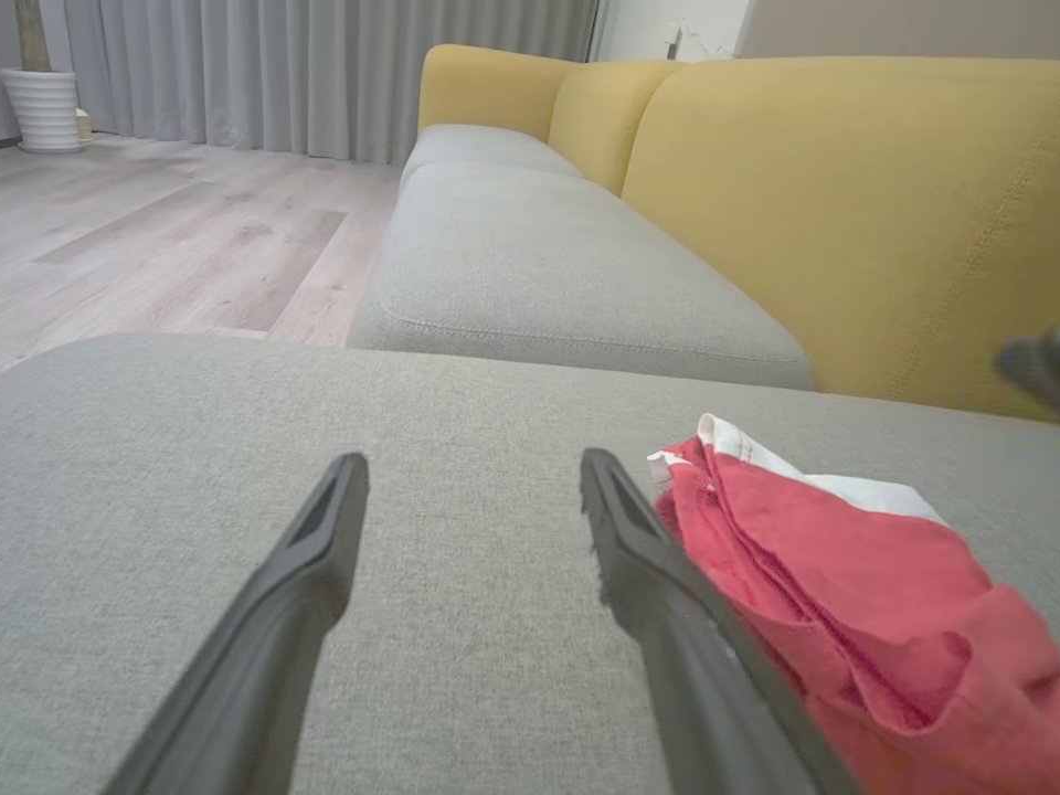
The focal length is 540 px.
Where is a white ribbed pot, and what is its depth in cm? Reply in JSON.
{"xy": [41, 89], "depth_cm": 252.1}
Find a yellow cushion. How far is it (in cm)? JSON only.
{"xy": [924, 197], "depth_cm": 56.4}
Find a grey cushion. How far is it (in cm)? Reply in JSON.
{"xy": [1, 583], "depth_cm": 21.1}
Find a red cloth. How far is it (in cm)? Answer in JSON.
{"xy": [953, 708], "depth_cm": 12.0}
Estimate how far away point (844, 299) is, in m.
0.663
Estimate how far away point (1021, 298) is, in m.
0.523
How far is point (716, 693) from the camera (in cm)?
6.0
